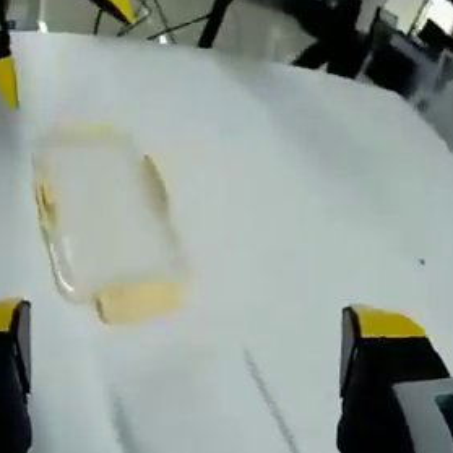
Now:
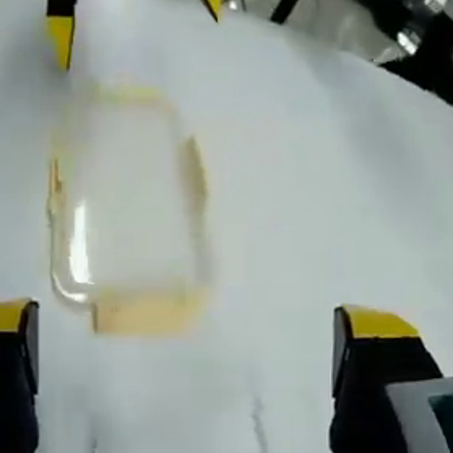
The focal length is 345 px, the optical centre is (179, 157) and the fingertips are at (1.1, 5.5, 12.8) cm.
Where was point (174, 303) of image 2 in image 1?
[163, 291]
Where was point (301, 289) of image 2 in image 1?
[273, 269]
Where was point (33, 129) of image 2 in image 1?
[6, 167]
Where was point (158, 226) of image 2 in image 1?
[132, 230]
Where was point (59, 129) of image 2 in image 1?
[32, 164]
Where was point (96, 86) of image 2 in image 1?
[54, 126]
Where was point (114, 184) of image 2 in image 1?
[86, 202]
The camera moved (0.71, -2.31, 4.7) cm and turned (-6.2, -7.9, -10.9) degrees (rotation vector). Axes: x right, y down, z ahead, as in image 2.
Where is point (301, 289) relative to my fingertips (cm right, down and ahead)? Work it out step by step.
Same point in image 1: (273, 269)
Lens distortion: too large to triangulate
Depth by eye ≈ 24.6 cm
Right of the camera ≈ 9.6 cm
Down from the camera ≈ 10.4 cm
From the fingertips = (right, down, depth) - fingertips = (9.6, 10.4, 24.6) - (1.1, 5.5, 12.8) = (8.5, 4.9, 11.8) cm
Would closing now pinch that exact spot? no
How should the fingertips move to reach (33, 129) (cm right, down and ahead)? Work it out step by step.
Same point in image 1: (6, 167)
Lens distortion: too large to triangulate
Depth by eye ≈ 25.3 cm
Right of the camera ≈ -11.5 cm
Down from the camera ≈ -2.3 cm
From the fingertips = (right, down, depth) - fingertips = (-11.5, -2.3, 25.3) - (1.1, 5.5, 12.8) = (-12.6, -7.8, 12.5) cm
Would closing now pinch that exact spot? no
